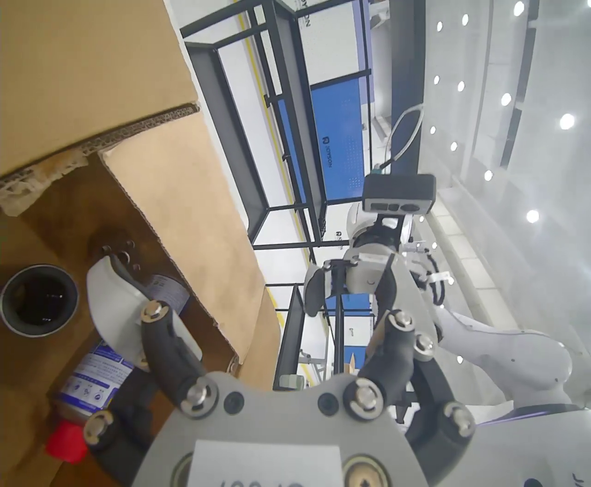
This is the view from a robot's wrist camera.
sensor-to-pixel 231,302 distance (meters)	0.22
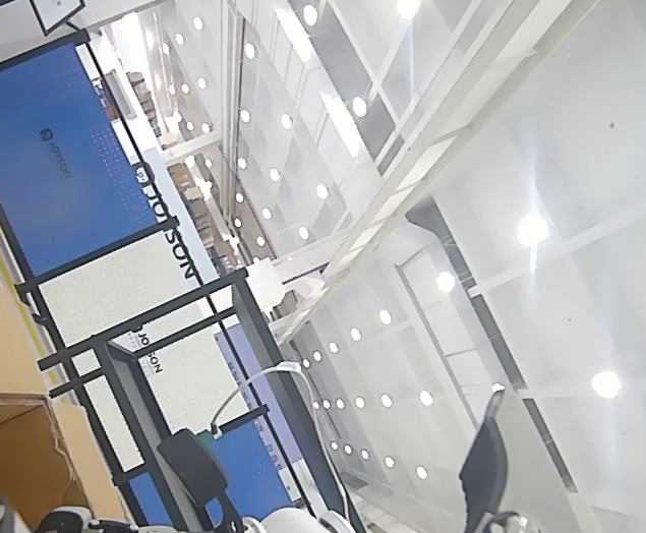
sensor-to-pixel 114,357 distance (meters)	1.03
